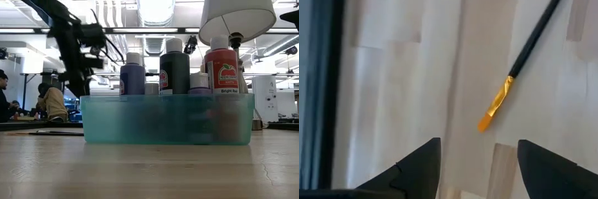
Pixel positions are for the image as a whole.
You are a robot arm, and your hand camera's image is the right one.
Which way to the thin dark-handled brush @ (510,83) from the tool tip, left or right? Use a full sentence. To center on the thin dark-handled brush @ (510,83), the arm must translate right.
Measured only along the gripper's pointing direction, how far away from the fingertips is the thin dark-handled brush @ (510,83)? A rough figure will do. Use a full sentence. Counting only the direction the gripper points, the thin dark-handled brush @ (510,83) is ahead of the jaw tips by 8 cm.
